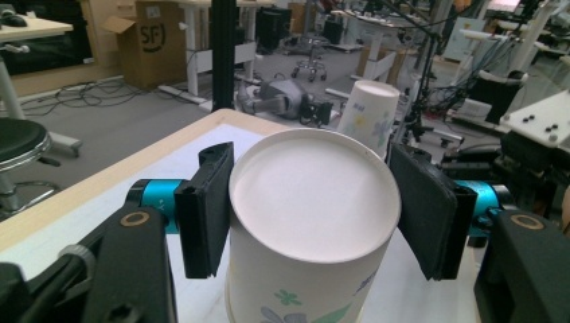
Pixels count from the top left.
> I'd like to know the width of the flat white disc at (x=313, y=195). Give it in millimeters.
It's about 52 millimeters across.
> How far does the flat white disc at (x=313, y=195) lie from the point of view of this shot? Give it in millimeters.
That's 92 millimeters.
